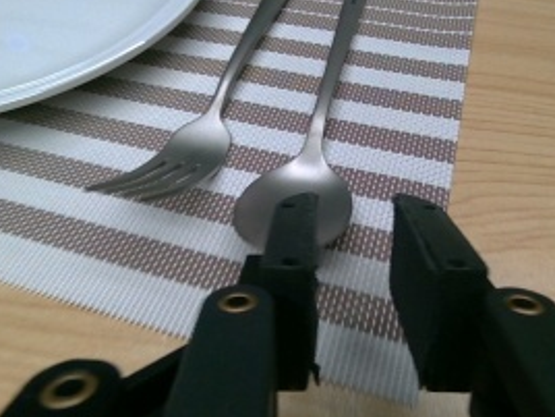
Question: How far back from the lens is the spoon at (319, 150) in centimetres?
Answer: 15.8 cm.

Question: Let me know the depth of the white plate at (13, 23). Measure in centimetres.
Answer: 22.2 cm.

Question: Depth estimate for the fork at (199, 140), please. Measure in centimetres.
Answer: 16.9 cm.

Question: Depth estimate for the point at (79, 252), please. Measure in centimetres.
Answer: 14.6 cm.

Question: Ranking the point at (46, 386) and the point at (141, 287) by distance from the camera, which comes out farther?
Answer: The point at (141, 287).

